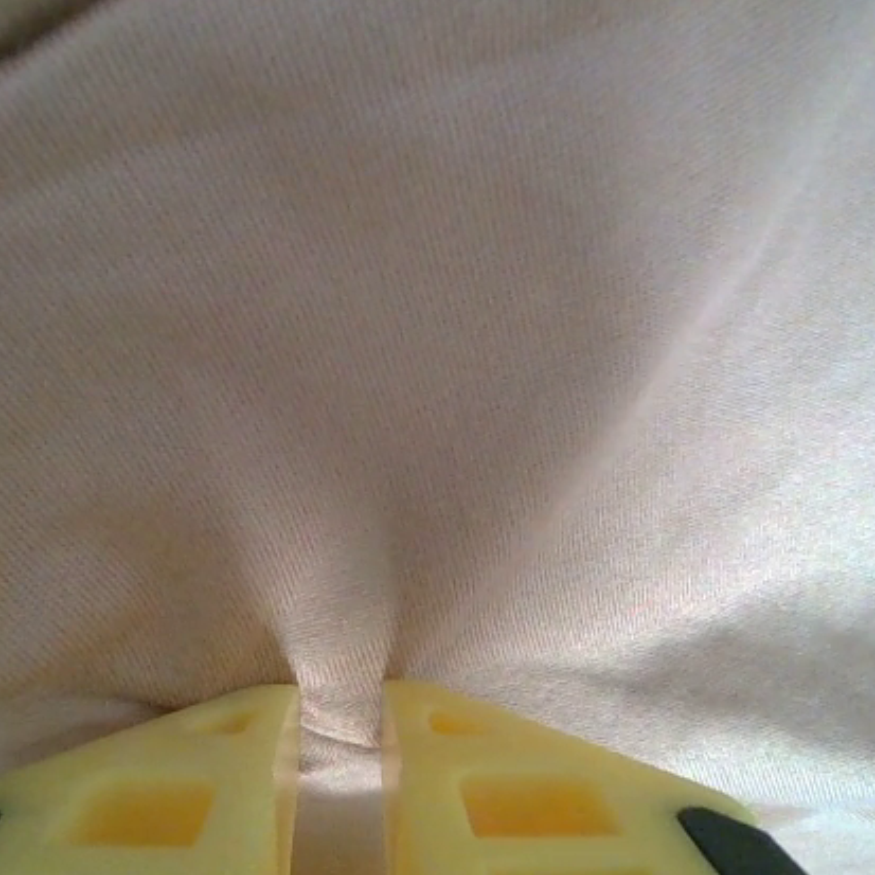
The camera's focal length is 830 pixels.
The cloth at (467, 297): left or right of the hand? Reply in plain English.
Confirmed: right.
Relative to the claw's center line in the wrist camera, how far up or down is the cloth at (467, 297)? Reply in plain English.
That's 51 millimeters up, gripper frame.
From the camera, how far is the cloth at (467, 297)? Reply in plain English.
I'd say 68 millimeters.
